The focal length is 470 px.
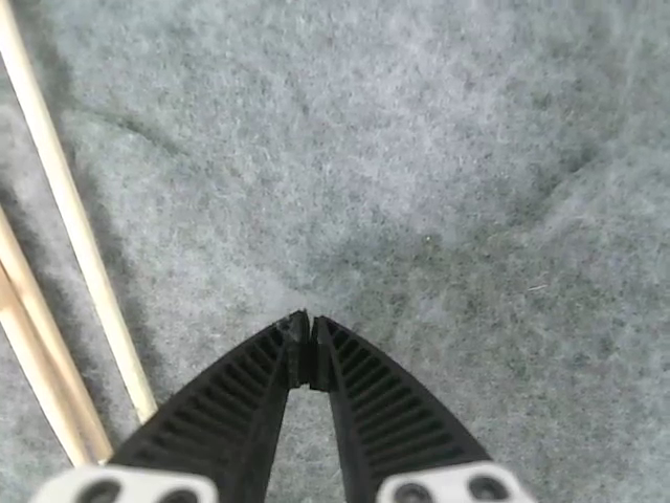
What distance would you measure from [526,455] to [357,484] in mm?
95

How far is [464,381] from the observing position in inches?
5.83

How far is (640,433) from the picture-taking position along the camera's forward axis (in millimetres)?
154

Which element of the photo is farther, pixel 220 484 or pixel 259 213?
pixel 259 213

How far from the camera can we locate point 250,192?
0.137m

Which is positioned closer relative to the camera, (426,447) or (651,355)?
(426,447)

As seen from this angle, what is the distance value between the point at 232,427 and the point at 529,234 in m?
0.101

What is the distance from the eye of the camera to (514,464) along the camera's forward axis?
15.3 cm

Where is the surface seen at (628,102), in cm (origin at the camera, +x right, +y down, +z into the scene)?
(8.4, -4.5, 14.0)

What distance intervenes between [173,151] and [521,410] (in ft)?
0.434

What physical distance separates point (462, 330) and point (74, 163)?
12.2cm

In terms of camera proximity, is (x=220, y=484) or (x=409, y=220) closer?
(x=220, y=484)

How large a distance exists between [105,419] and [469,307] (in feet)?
0.383

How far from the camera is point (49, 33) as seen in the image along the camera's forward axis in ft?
0.423

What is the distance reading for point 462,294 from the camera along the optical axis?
0.144 m

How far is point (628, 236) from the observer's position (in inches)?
5.71

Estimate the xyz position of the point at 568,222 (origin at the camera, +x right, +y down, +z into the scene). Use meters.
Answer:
(0.068, -0.009, 0.143)

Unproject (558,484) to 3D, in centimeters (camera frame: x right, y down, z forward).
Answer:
(7.0, 7.6, 15.5)

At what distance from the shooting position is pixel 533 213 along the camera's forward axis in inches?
5.62

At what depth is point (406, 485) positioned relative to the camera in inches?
2.91

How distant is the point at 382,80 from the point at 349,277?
58 millimetres
